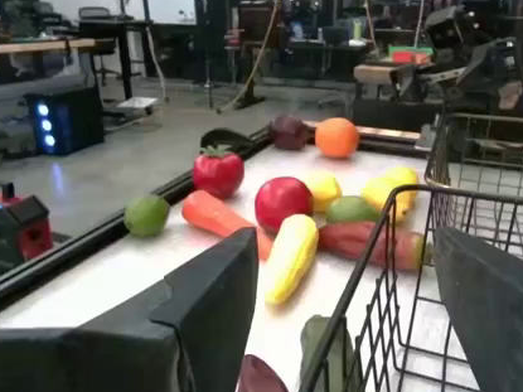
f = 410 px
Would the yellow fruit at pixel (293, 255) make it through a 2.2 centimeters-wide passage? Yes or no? No.
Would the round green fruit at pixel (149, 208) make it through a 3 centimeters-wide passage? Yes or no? No.
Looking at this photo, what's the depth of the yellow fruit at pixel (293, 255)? Maybe 38.7 centimeters.
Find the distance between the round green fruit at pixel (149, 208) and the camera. That's 46.3 centimeters.
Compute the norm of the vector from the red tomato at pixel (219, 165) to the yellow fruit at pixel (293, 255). That's roughly 21.5 centimeters.
